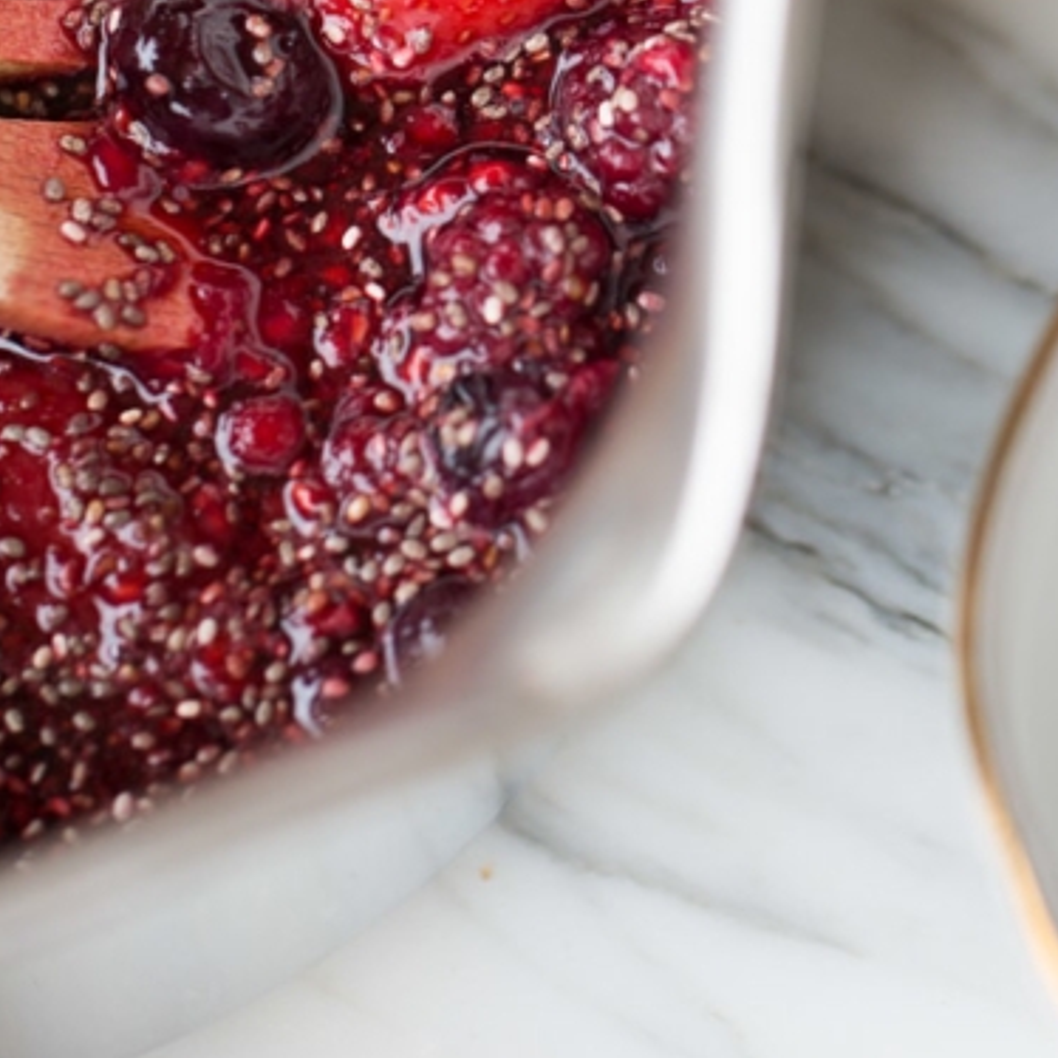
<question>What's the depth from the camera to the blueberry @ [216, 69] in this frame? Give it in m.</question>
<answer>That's 0.253 m.</answer>
